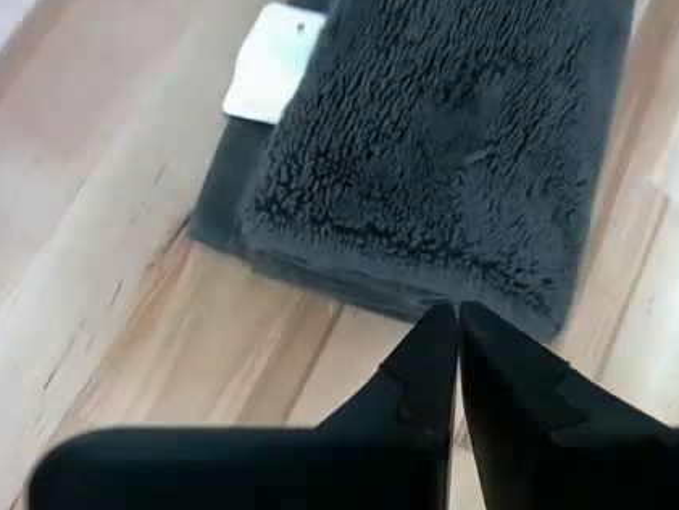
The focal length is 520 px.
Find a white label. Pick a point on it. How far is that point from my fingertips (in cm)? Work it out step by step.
Where the fingertips would meet: at (462, 331), depth ≈ 11.0 cm
White label: at (274, 50), depth ≈ 20.5 cm
Forward = object depth - fingertip depth = 20.5 - 11.0 = 9.5 cm
Right of the fingertips ≈ -6.5 cm
Down from the fingertips ≈ -9.3 cm
Total distance = sqrt(forward^2 + right^2 + down^2) = sqrt(9.5^2 + (-6.5)^2 + (-9.3)^2) = 14.8 cm
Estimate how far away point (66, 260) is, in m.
0.183
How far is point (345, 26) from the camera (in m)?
0.186
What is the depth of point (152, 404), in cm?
19.0
